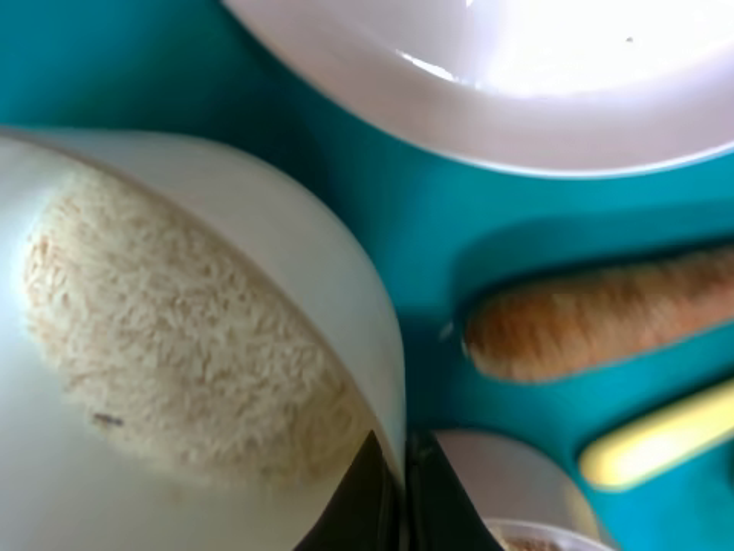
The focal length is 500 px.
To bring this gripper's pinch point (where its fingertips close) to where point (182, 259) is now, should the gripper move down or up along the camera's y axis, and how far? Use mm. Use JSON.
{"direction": "up", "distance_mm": 38}

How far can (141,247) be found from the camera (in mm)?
113

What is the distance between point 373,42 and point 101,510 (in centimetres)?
12.3

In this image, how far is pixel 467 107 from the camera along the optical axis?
0.110 m

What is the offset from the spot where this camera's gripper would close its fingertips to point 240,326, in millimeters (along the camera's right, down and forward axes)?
(-36, -22, 28)

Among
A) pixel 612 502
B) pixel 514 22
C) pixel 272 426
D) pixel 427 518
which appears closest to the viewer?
pixel 427 518

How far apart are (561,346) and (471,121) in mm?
59

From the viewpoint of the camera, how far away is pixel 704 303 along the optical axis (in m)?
0.118

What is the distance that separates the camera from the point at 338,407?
12.6 cm

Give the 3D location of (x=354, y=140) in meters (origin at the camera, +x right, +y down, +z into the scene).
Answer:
(-0.003, -0.035, 0.128)

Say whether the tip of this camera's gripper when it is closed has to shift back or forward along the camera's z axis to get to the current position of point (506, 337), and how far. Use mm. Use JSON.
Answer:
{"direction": "forward", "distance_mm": 29}

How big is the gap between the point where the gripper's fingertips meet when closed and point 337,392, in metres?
0.034

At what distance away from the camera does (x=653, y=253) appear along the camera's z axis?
0.442 ft

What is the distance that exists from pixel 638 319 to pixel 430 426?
7.8 centimetres

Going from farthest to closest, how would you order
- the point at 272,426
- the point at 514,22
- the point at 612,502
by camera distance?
1. the point at 612,502
2. the point at 272,426
3. the point at 514,22

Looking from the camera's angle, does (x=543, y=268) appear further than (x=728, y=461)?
No

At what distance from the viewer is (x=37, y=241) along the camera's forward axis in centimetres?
11.0

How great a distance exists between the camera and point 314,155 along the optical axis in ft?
0.427

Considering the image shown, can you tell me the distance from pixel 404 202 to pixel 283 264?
0.059 m

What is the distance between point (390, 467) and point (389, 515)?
1.0cm

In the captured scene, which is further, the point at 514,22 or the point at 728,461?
the point at 728,461

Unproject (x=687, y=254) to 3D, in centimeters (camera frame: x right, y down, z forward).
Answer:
(8.6, -0.6, 12.7)

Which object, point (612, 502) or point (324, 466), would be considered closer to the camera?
point (324, 466)

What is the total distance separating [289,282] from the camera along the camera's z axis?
8.3cm

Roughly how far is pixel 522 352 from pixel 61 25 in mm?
135

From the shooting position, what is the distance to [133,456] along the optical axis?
12.8cm

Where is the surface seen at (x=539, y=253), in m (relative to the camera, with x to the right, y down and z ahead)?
(0.049, -0.006, 0.137)
